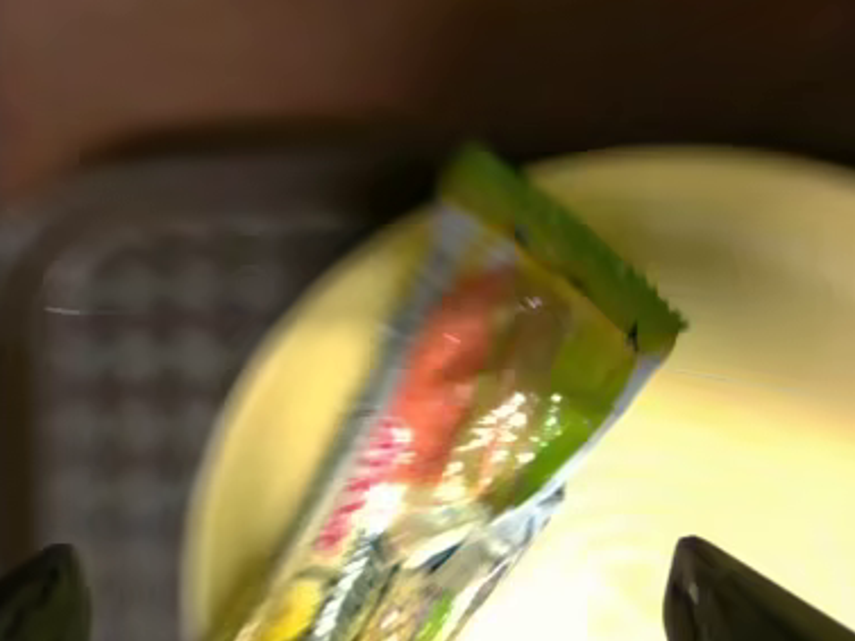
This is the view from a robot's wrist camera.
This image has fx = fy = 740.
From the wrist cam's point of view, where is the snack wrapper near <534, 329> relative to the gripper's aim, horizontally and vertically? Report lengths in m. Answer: Right by 0.032 metres / up by 0.014 metres
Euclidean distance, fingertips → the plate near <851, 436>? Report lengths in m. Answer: About 0.109 metres
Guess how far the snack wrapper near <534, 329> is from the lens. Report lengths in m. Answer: About 0.141 metres
